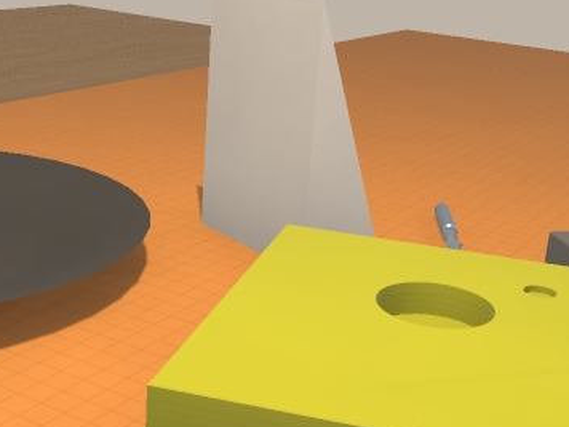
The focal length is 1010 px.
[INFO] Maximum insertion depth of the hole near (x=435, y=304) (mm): 16
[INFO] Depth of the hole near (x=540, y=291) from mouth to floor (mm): 3
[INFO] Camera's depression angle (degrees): 18
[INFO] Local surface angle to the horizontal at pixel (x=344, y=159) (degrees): 90
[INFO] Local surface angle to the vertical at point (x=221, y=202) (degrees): 0
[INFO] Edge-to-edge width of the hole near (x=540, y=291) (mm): 15
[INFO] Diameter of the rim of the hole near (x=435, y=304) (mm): 51
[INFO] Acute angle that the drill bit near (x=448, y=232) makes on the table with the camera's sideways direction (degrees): 88
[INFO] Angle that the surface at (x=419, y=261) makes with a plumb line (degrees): 90
